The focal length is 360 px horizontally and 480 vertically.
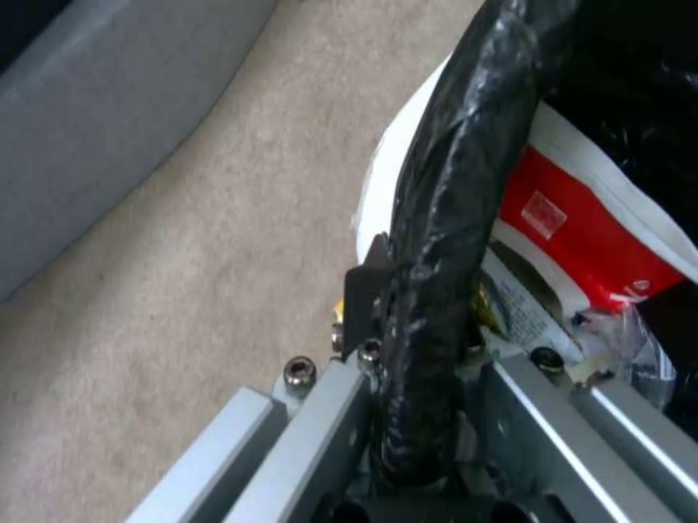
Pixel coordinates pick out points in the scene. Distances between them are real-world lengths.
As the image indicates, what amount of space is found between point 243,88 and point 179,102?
106 mm

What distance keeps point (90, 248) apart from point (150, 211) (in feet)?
0.31

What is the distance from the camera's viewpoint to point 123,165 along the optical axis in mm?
501

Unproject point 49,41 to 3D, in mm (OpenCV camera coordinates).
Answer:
(-326, -183, 384)

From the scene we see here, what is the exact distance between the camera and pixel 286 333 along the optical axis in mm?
437

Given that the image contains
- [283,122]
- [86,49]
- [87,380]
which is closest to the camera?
[86,49]

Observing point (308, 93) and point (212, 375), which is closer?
point (212, 375)

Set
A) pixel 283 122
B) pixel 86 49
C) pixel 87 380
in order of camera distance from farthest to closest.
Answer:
pixel 283 122 → pixel 87 380 → pixel 86 49

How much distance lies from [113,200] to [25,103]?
0.495 ft

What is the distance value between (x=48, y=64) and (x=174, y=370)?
0.29 m

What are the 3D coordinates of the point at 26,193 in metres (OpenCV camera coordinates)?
(-0.394, -0.065, 0.430)

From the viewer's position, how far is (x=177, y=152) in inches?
21.70

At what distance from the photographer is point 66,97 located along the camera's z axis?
410 mm

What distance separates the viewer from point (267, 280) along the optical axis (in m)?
0.46

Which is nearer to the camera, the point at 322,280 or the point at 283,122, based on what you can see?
the point at 322,280

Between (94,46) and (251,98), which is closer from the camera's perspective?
(94,46)

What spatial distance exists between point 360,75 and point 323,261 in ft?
0.81

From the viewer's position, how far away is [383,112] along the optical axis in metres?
0.53

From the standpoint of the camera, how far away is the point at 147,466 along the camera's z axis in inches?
15.98

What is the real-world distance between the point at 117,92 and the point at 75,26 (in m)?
0.07

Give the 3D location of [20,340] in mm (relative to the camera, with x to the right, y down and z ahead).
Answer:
(-446, 78, 477)

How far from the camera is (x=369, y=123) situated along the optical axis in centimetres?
52.5

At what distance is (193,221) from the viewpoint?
19.96 inches
